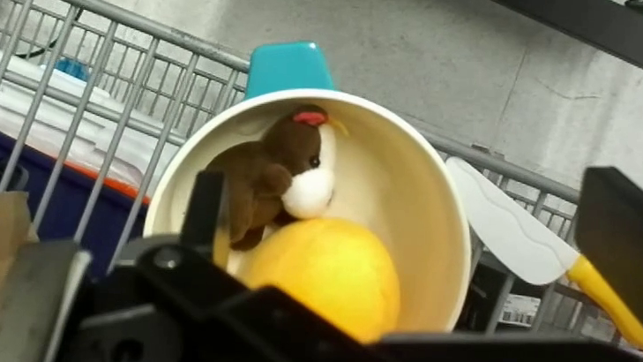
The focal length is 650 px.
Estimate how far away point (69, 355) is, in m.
0.092
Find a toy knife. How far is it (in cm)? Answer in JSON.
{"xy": [527, 247], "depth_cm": 30.5}
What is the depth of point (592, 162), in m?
1.053
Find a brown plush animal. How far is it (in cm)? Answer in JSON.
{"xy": [277, 168], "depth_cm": 25.3}
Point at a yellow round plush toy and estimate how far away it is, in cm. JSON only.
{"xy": [324, 259], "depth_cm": 24.9}
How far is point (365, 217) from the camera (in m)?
0.278
